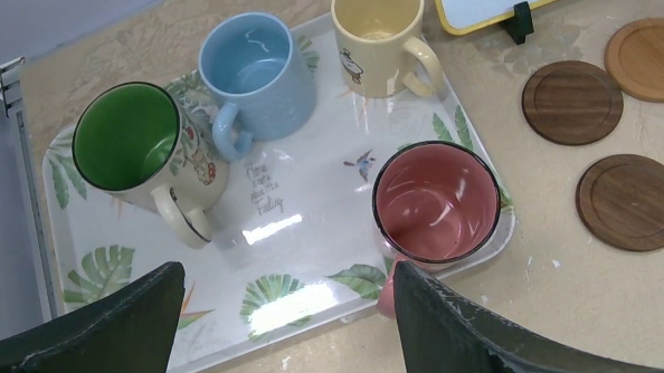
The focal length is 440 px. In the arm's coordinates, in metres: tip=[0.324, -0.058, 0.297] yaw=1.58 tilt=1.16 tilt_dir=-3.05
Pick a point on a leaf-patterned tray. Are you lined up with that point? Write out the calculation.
Leaf-patterned tray: pixel (295, 260)
Where the gripper would land if it went straight down: (359, 315)
Error right in the picture: about -0.060 m
Error up in the picture: about 0.053 m
Picture right, in the arm's axes = (cos(yaw), sin(yaw)) = (cos(1.58), sin(1.58)) = (-0.009, 1.000)
Picture up, in the arm's axes = (-sin(yaw), cos(yaw)) = (-1.000, -0.009)
Move = error right * picture right + error up * picture up = -0.060 * (-0.009, 1.000) + 0.053 * (-1.000, -0.009) = (-0.052, -0.060) m
Goal = tip + move = (0.324, -0.058) + (-0.052, -0.060) = (0.272, -0.118) m
Length of the move = sqrt((-0.052)^2 + (-0.060)^2) = 0.079 m
Lined up (within 0.02 m)? 0.079 >= 0.02, so no
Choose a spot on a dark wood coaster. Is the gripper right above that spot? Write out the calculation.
Dark wood coaster: pixel (572, 102)
Where the gripper would land if it went straight down: (359, 315)
Error right in the picture: about 0.216 m
Error up in the picture: about 0.194 m
Picture right, in the arm's axes = (cos(yaw), sin(yaw)) = (cos(1.58), sin(1.58)) = (-0.009, 1.000)
Picture up, in the arm's axes = (-sin(yaw), cos(yaw)) = (-1.000, -0.009)
Move = error right * picture right + error up * picture up = 0.216 * (-0.009, 1.000) + 0.194 * (-1.000, -0.009) = (-0.196, 0.214) m
Goal = tip + move = (0.324, -0.058) + (-0.196, 0.214) = (0.128, 0.156) m
Length of the move = sqrt((-0.196)^2 + 0.214^2) = 0.290 m
Lined up (within 0.02 m)? 0.290 >= 0.02, so no
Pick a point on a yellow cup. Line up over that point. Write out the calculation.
Yellow cup: pixel (377, 5)
Where the gripper would land if it went straight down: (359, 315)
Error right in the picture: about 0.036 m
Error up in the picture: about 0.285 m
Picture right, in the arm's axes = (cos(yaw), sin(yaw)) = (cos(1.58), sin(1.58)) = (-0.009, 1.000)
Picture up, in the arm's axes = (-sin(yaw), cos(yaw)) = (-1.000, -0.009)
Move = error right * picture right + error up * picture up = 0.036 * (-0.009, 1.000) + 0.285 * (-1.000, -0.009) = (-0.285, 0.033) m
Goal = tip + move = (0.324, -0.058) + (-0.285, 0.033) = (0.039, -0.025) m
Length of the move = sqrt((-0.285)^2 + 0.033^2) = 0.287 m
Lined up to begin with (within 0.02 m)? 0.287 >= 0.02, so no
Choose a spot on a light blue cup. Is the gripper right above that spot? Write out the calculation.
Light blue cup: pixel (253, 65)
Where the gripper would land if it went straight down: (359, 315)
Error right in the picture: about -0.101 m
Error up in the picture: about 0.261 m
Picture right, in the arm's axes = (cos(yaw), sin(yaw)) = (cos(1.58), sin(1.58)) = (-0.009, 1.000)
Picture up, in the arm's axes = (-sin(yaw), cos(yaw)) = (-1.000, -0.009)
Move = error right * picture right + error up * picture up = -0.101 * (-0.009, 1.000) + 0.261 * (-1.000, -0.009) = (-0.260, -0.103) m
Goal = tip + move = (0.324, -0.058) + (-0.260, -0.103) = (0.064, -0.161) m
Length of the move = sqrt((-0.260)^2 + (-0.103)^2) = 0.280 m
Lined up (within 0.02 m)? 0.280 >= 0.02, so no
